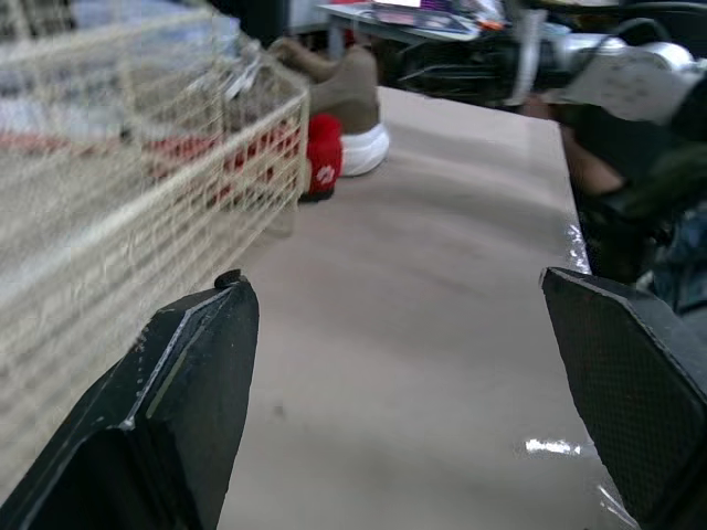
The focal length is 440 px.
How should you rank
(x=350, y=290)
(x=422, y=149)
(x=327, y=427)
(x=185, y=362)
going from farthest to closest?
1. (x=422, y=149)
2. (x=350, y=290)
3. (x=327, y=427)
4. (x=185, y=362)

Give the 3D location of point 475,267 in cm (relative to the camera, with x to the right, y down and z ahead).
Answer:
(9.3, 0.6, 34.0)

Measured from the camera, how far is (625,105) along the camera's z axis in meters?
0.369

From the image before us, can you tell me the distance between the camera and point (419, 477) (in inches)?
7.73

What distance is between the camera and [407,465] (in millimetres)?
200

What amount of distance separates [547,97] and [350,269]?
0.256 metres

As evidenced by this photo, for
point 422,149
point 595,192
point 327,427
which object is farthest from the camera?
point 595,192

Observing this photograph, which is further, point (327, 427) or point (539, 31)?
point (539, 31)

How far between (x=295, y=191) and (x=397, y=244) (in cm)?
9.4

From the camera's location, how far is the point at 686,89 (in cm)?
34.0

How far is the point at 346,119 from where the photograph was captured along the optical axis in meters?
0.406

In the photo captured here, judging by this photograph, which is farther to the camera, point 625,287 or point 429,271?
point 429,271

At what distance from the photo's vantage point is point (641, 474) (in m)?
0.066

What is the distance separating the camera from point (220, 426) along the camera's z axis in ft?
0.237

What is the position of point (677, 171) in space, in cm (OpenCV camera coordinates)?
(60.6, -16.6, 81.0)

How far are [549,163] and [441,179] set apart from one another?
0.512 feet

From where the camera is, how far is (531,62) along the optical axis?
37.4 centimetres

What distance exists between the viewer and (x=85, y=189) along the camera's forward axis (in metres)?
0.345

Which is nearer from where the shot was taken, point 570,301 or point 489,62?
point 570,301

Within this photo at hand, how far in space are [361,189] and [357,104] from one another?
7.8cm

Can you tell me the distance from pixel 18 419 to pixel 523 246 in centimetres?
35.5

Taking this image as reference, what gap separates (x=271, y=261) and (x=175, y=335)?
9.83 inches

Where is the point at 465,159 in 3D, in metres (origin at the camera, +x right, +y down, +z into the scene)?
(0.126, -0.116, 0.500)
